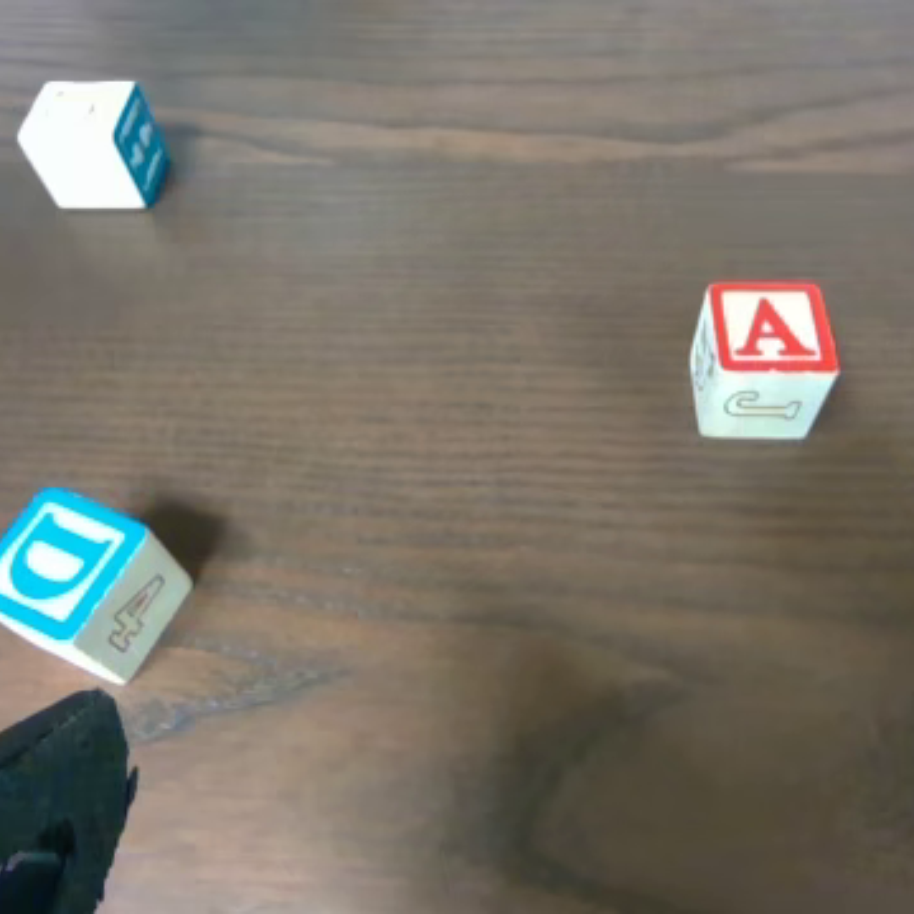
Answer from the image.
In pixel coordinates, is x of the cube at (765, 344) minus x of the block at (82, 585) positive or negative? positive
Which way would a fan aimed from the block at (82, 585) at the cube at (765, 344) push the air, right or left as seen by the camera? right
